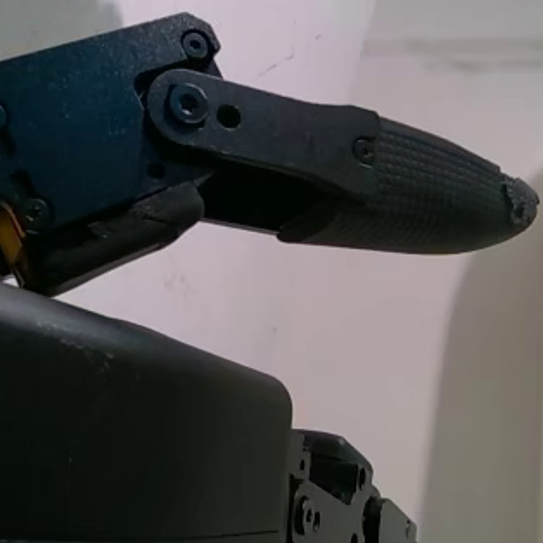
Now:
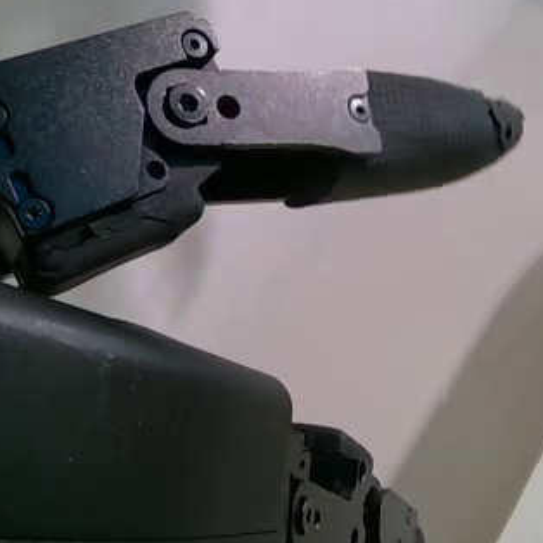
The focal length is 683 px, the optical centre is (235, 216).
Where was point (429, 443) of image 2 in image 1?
[437, 490]
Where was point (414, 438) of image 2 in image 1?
[420, 491]
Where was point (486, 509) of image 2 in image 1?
[514, 534]
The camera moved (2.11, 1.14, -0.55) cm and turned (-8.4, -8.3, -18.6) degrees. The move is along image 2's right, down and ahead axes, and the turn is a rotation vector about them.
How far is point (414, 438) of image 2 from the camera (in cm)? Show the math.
Match in image 1: (420, 491)
Lens distortion: small
With the camera's turn undone = (420, 491) rotated by (8.4, 8.3, 18.6) degrees = (434, 449)
Parallax in x = 434 - 414 = 20 px
Pixels from centre = 434 - 235 = 199 px
Depth = (focal length * move right - pixels from centre * move ahead) / parallax = (683 * 2.11 - 199 * (-0.55)) / 20 = (1441.13 - (-109.45)) / 20 = 1550.58 / 20 = 77.5 cm
